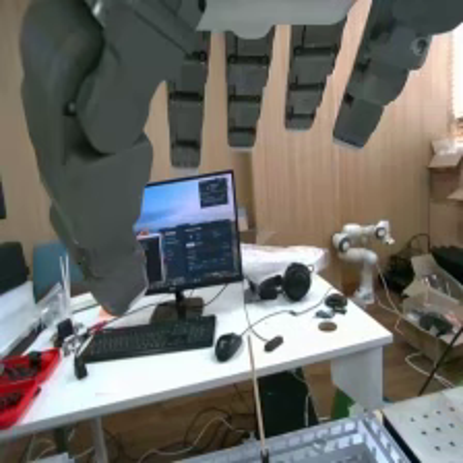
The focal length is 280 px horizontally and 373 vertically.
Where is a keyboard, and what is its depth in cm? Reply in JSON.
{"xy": [156, 337], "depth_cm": 93.7}
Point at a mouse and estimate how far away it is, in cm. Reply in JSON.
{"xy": [228, 344], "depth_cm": 82.1}
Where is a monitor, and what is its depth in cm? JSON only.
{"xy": [187, 228], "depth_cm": 108.2}
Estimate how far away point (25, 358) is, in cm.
88.7
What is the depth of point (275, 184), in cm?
260.8
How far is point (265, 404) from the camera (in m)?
1.105
